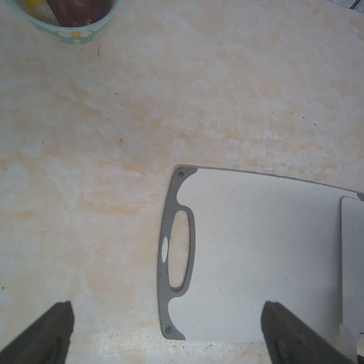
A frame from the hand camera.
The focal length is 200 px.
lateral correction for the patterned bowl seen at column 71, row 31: left
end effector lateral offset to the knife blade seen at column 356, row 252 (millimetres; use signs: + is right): +302
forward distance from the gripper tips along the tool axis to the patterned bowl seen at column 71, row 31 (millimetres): 178
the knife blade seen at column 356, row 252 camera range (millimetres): 311
